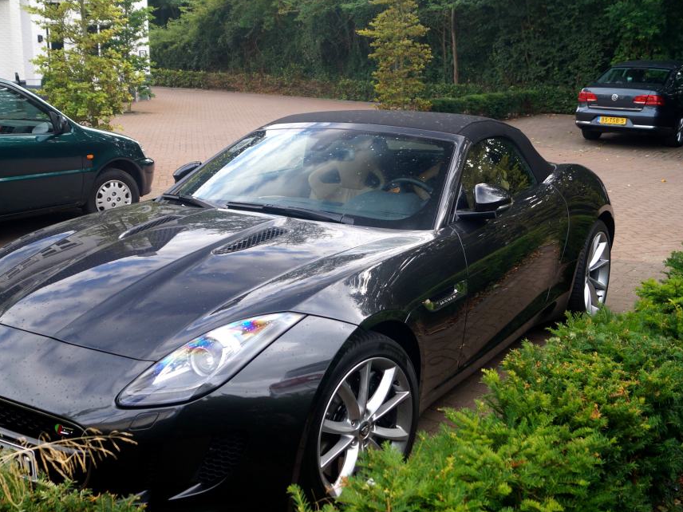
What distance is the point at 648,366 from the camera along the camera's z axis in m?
3.67

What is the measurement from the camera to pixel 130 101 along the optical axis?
47.0ft

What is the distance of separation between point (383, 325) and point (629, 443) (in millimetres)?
1085

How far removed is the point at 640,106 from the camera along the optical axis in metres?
16.7

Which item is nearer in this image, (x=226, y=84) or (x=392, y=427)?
(x=392, y=427)

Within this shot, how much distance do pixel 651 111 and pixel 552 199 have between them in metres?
12.2

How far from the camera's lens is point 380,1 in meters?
19.1

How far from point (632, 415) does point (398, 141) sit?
215 cm

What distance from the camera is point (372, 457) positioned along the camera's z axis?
2565 millimetres

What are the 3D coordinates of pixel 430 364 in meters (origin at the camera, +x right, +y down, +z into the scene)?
(0.42, 0.51, 4.01)

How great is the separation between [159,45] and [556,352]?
4122 centimetres

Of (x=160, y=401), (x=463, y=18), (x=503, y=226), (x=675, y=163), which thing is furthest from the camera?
(x=463, y=18)

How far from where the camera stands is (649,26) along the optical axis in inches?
850

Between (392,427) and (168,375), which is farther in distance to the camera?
(392,427)

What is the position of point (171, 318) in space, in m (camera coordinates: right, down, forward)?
(-0.65, 0.24, 3.23)

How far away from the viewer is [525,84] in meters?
26.7

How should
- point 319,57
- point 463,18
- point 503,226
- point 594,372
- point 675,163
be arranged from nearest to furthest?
1. point 594,372
2. point 503,226
3. point 675,163
4. point 463,18
5. point 319,57

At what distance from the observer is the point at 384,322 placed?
367cm

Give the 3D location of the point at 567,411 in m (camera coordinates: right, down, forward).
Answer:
(0.84, 0.58, 3.18)

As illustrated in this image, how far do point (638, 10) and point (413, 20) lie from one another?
6125mm

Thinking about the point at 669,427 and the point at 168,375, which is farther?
the point at 669,427

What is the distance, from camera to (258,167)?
4.90m

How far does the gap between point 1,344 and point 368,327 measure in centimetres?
146
